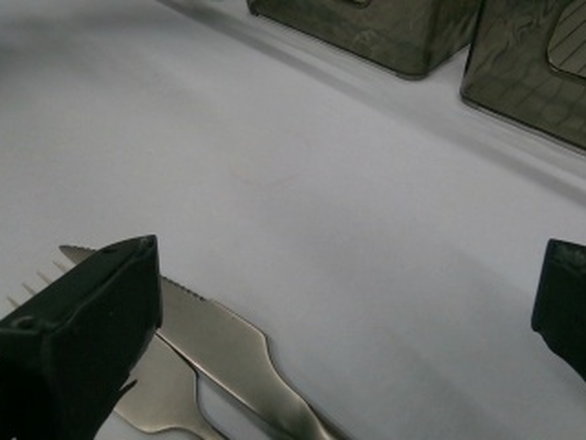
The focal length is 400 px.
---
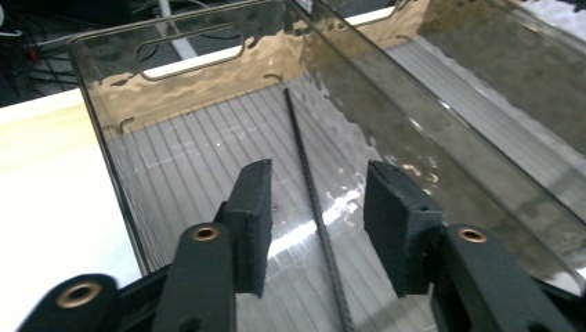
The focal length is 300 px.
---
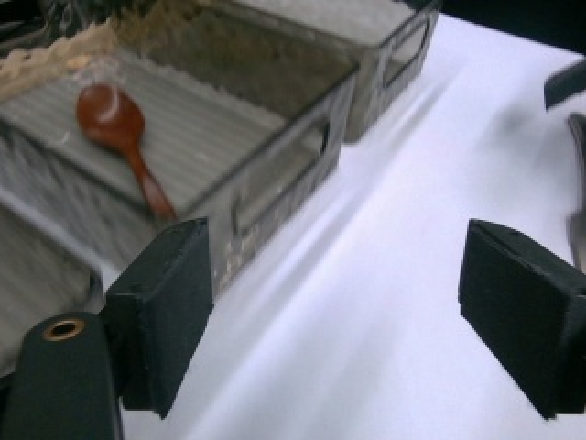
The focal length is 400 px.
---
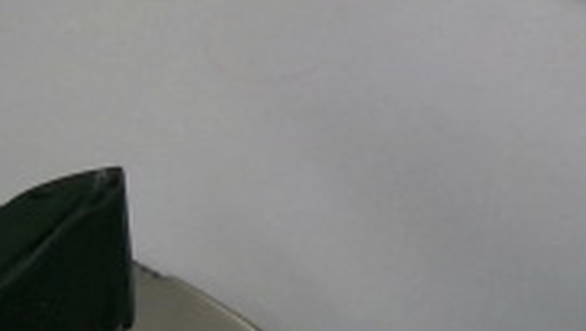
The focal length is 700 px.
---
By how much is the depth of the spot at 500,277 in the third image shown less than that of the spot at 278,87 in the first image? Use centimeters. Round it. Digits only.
14
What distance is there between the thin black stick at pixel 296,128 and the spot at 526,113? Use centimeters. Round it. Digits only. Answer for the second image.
23
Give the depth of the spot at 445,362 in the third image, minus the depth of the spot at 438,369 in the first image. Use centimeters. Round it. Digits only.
8
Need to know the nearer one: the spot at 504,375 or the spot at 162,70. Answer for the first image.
spot at 504,375
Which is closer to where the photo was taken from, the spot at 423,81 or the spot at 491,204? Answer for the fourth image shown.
spot at 491,204
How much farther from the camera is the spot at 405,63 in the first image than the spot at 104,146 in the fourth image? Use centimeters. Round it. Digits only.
4
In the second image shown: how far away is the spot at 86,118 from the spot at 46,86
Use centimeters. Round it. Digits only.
118
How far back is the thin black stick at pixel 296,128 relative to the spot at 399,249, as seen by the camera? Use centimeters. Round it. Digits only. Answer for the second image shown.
18
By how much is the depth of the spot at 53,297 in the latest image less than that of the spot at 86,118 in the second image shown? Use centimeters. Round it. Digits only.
18
